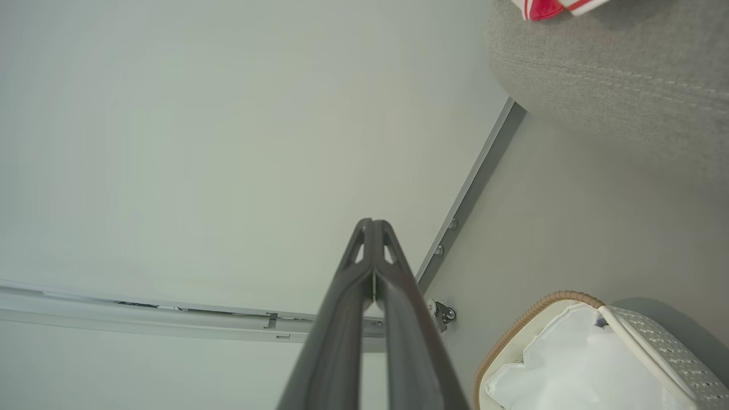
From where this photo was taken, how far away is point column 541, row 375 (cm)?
The camera is 42.8 cm from point column 541, row 375.
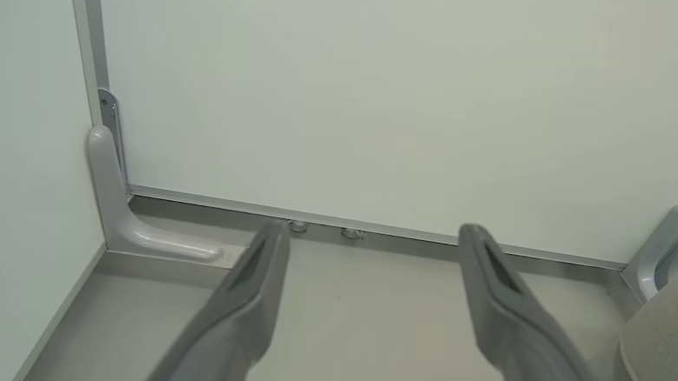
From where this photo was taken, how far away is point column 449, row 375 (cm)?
The camera is 60.9 cm from point column 449, row 375.
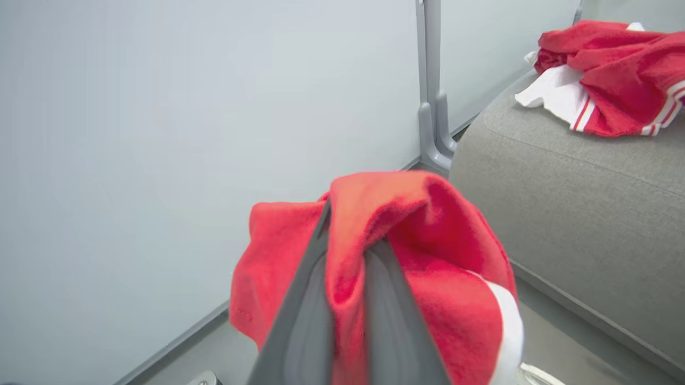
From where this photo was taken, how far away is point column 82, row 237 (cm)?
The camera is 35.8 cm from point column 82, row 237.
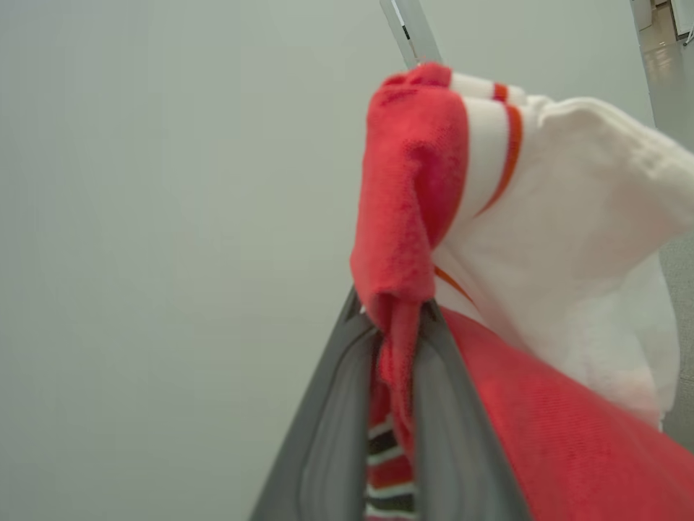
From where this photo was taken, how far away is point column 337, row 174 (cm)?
The camera is 52.7 cm from point column 337, row 174.
